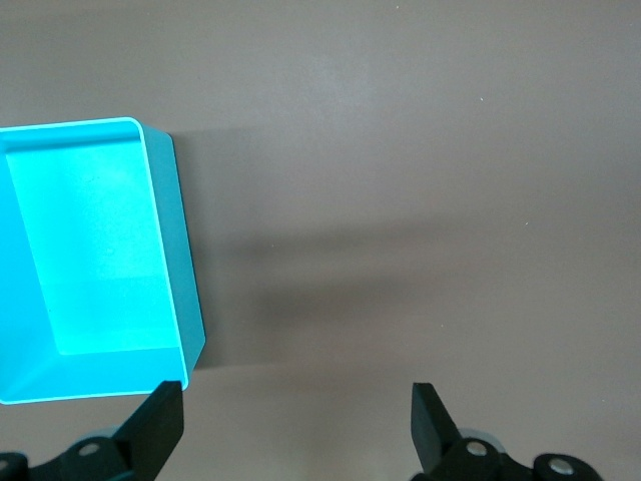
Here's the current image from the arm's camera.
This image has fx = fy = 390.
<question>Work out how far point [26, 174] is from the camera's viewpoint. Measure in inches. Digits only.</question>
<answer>20.2</answer>
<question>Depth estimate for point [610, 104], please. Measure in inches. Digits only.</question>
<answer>19.3</answer>
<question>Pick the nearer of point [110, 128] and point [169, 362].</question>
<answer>point [110, 128]</answer>
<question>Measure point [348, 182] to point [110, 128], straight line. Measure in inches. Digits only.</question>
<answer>11.4</answer>
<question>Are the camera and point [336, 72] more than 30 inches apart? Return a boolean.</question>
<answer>False</answer>
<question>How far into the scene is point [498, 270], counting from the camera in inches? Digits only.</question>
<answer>21.3</answer>
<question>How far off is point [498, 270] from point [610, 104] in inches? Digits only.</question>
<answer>9.9</answer>
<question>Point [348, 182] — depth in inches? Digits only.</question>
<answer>20.2</answer>
